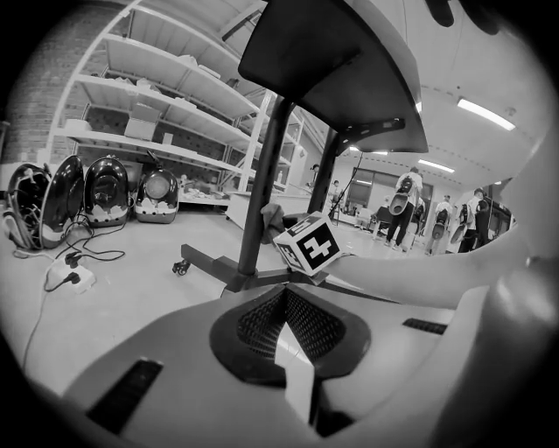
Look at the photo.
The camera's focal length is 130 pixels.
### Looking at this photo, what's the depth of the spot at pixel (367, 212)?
Around 15.1 ft.

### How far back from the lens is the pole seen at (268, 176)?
Its depth is about 1.0 ft.

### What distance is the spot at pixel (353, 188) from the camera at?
The spot at pixel (353, 188) sits about 17.2 ft away.

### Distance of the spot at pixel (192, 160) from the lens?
It's roughly 4.8 ft from the lens.

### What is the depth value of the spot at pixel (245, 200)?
Somewhere near 4.0 ft.

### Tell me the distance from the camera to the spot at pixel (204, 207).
5.9 ft from the camera.

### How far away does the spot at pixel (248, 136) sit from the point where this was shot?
4.8 ft from the camera.

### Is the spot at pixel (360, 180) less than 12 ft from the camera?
Nope.

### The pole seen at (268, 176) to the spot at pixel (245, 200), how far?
Approximately 3.2 ft.

